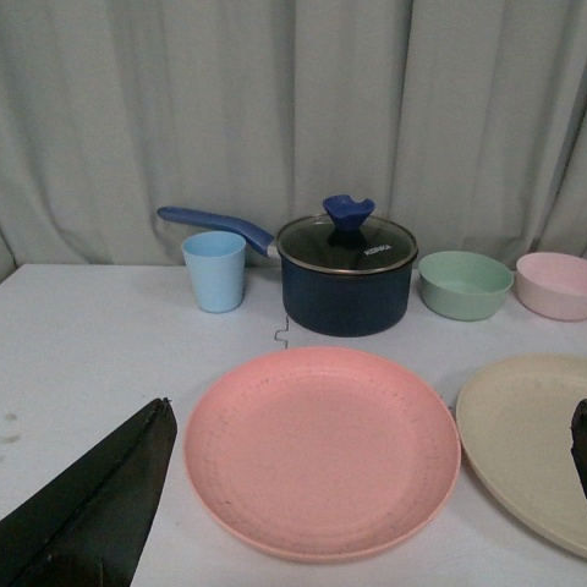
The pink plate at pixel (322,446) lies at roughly 43.1 cm from the camera.
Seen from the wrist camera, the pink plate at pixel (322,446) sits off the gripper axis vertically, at 25.8 cm down.
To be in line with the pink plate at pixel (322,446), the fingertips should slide 0.5 cm to the left.
